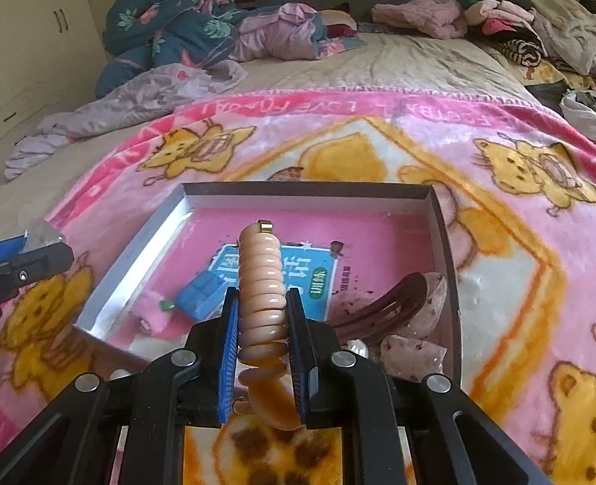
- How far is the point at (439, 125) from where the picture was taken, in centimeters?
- 48.9 centimeters
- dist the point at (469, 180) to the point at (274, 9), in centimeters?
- 109.4 centimeters
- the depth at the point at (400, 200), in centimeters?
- 32.6 centimeters
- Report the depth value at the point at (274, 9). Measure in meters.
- 0.999 meters
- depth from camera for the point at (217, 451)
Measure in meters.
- 0.181 meters
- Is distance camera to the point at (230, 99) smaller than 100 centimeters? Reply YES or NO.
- YES
